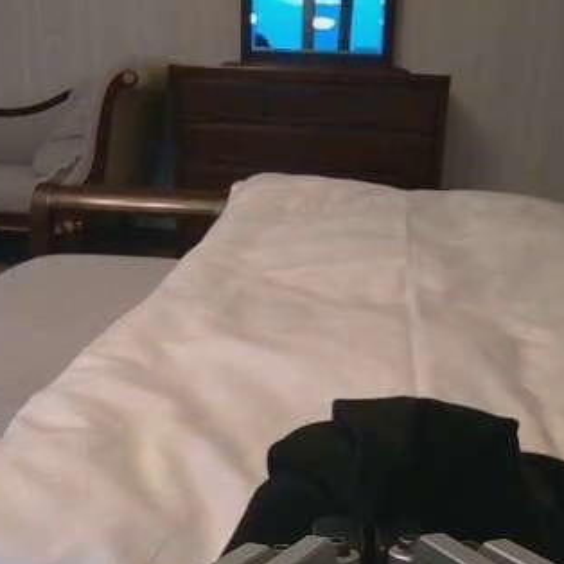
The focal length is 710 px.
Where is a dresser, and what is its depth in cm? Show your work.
Position in the image: (349, 123)
Opposite edges: (174, 127), (443, 131)
Apparent span = √((443 − 174)² + (131 − 127)²) = 269 px
True span ≈ 109.3 cm
Distance from the camera = focal length × true span / apparent span = 710 × 109.3 / 269 = 288.5 cm
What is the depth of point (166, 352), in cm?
58.1
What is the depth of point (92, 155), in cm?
271.4
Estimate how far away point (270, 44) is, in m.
3.151
